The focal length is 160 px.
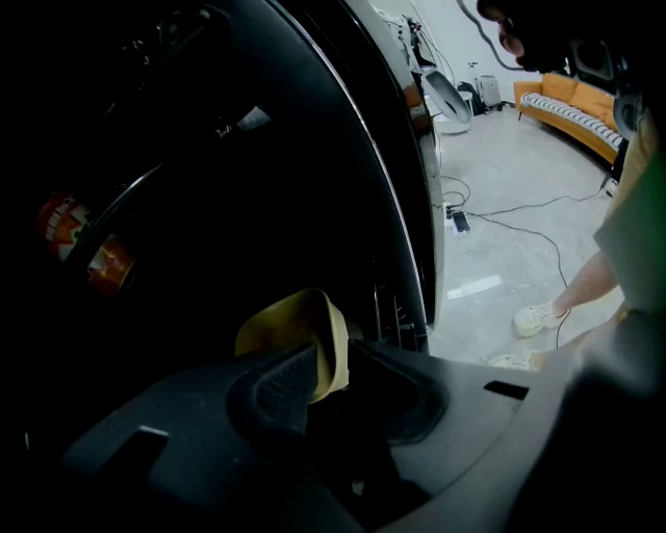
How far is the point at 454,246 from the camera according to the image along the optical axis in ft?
2.833

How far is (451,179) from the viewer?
1.089 m

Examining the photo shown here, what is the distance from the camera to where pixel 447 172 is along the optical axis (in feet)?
3.693
